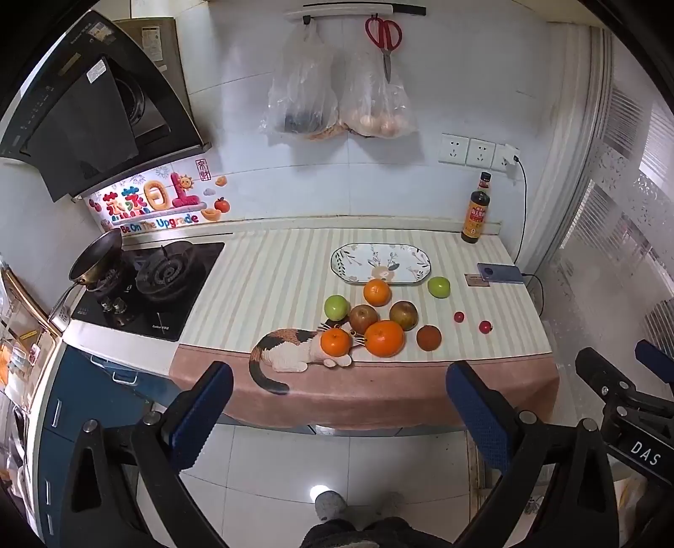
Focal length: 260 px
When you look at this picture and think about how far things are from the camera, which would you say is nearer, the surface at <495, 310> or the surface at <383, 66>?
=> I'd say the surface at <383, 66>.
How far back from the lens is the surface at <279, 440>? (Unit: m)
=> Looks like 1.078 m.
Could you work out the distance between the surface at <383, 66> and the surface at <495, 310>? (Unit: m)
=> Roughly 0.677 m.
From where this photo was taken, how far away is the surface at <387, 127>? (Unit: m)
=> Looks like 0.516 m.
